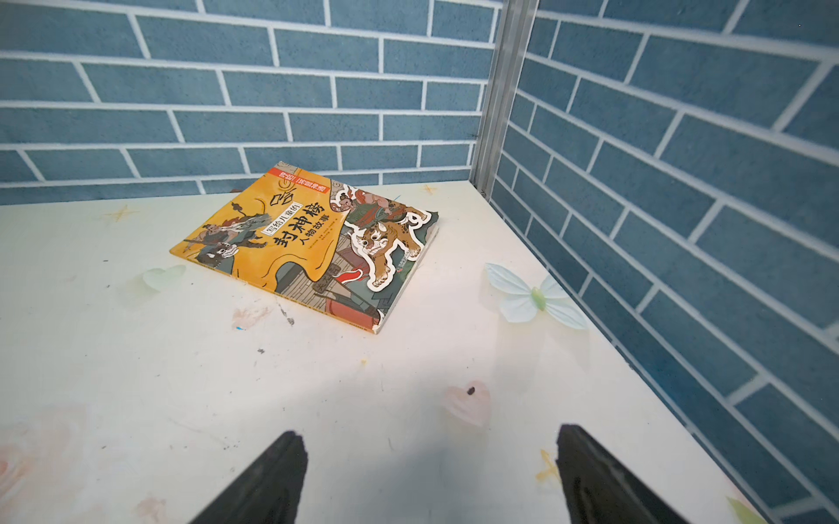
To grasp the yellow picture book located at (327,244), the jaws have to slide left.
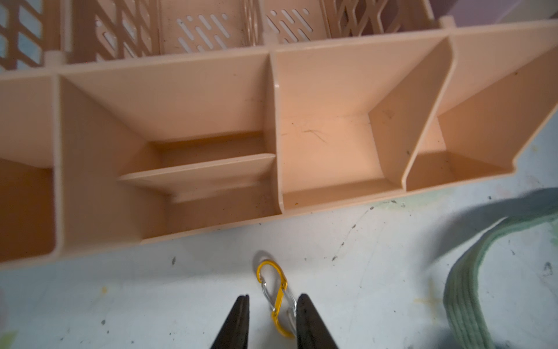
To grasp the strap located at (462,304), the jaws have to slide right.
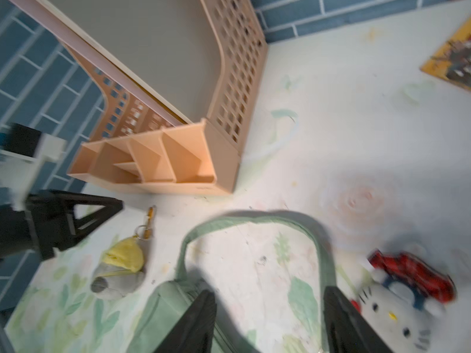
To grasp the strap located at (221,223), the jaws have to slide left.
